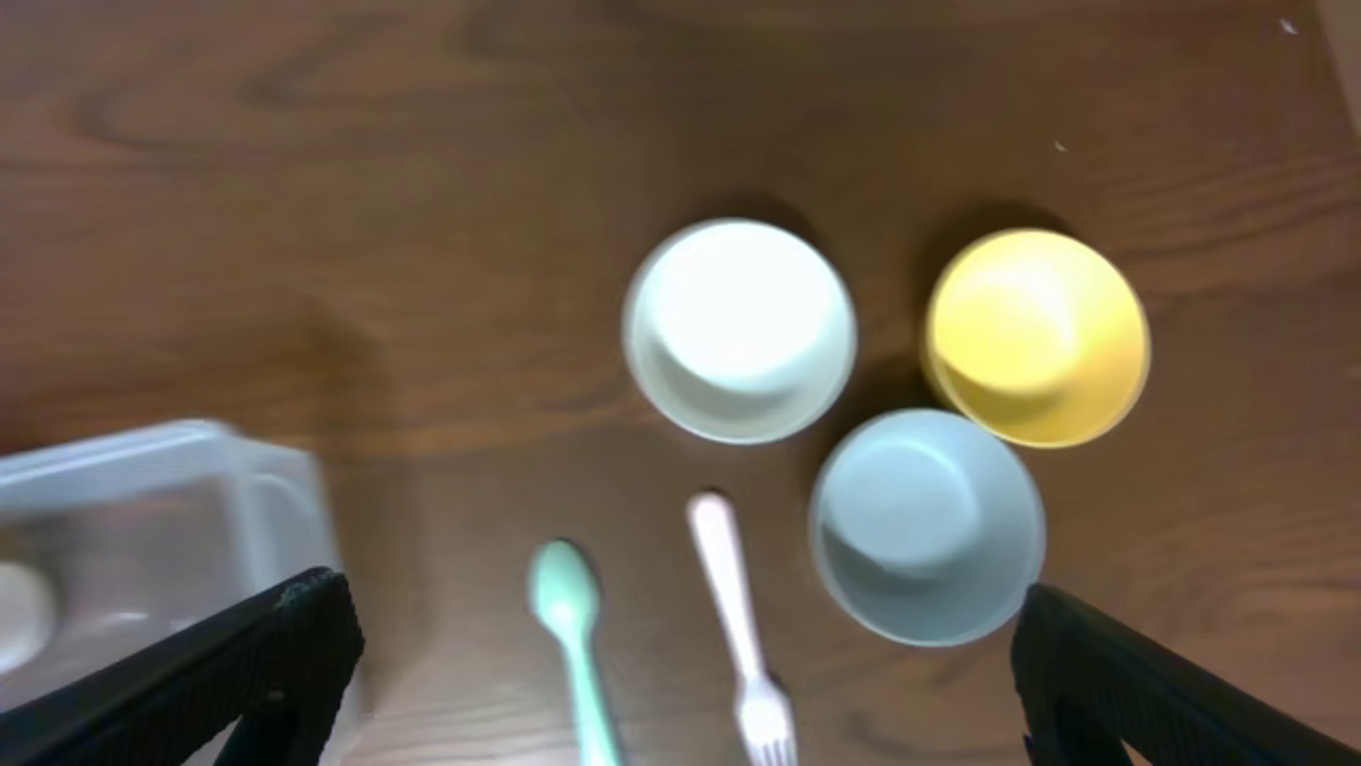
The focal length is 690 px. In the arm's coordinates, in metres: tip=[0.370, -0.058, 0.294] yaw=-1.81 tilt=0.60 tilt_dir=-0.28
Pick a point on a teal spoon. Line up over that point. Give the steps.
Teal spoon: at (564, 598)
Where the gripper would land: (660, 530)
Gap right in the picture: about -0.052 m
Gap up in the picture: about -0.037 m
Picture right, in the arm's axes = (cos(yaw), sin(yaw)) = (cos(-1.81), sin(-1.81)) = (-0.237, -0.972)
Picture up, in the arm's axes = (-sin(yaw), cos(yaw)) = (0.972, -0.237)
Move = gap right * picture right + gap up * picture up = -0.052 * (-0.237, -0.972) + (-0.037) * (0.972, -0.237) = (-0.024, 0.059) m
New position = tip + move = (0.370, -0.058) + (-0.024, 0.059) = (0.346, 0.001) m
Length of the move = sqrt((-0.024)^2 + 0.059^2) = 0.064 m
Lined up to begin with (within 0.02 m)? 0.064 >= 0.02, so no
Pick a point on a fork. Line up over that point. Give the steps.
Fork: at (762, 705)
Where the gripper would land: (660, 530)
Gap right in the picture: about 0.058 m
Gap up in the picture: about -0.094 m
Picture right, in the arm's axes = (cos(yaw), sin(yaw)) = (cos(-1.81), sin(-1.81)) = (-0.237, -0.972)
Picture up, in the arm's axes = (-sin(yaw), cos(yaw)) = (0.972, -0.237)
Move = gap right * picture right + gap up * picture up = 0.058 * (-0.237, -0.972) + (-0.094) * (0.972, -0.237) = (-0.105, -0.034) m
New position = tip + move = (0.370, -0.058) + (-0.105, -0.034) = (0.265, -0.092) m
Length of the move = sqrt((-0.105)^2 + (-0.034)^2) = 0.110 m
Lined up to begin with (within 0.02 m)? 0.110 >= 0.02, so no
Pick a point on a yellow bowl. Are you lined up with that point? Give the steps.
Yellow bowl: at (1036, 326)
Where the gripper would land: (660, 530)
Gap right in the picture: about 0.227 m
Gap up in the picture: about 0.123 m
Picture right, in the arm's axes = (cos(yaw), sin(yaw)) = (cos(-1.81), sin(-1.81)) = (-0.237, -0.972)
Picture up, in the arm's axes = (-sin(yaw), cos(yaw)) = (0.972, -0.237)
Move = gap right * picture right + gap up * picture up = 0.227 * (-0.237, -0.972) + 0.123 * (0.972, -0.237) = (0.066, -0.250) m
New position = tip + move = (0.370, -0.058) + (0.066, -0.250) = (0.436, -0.308) m
Length of the move = sqrt(0.066^2 + (-0.250)^2) = 0.259 m
Lined up (within 0.02 m)? 0.259 >= 0.02, so no
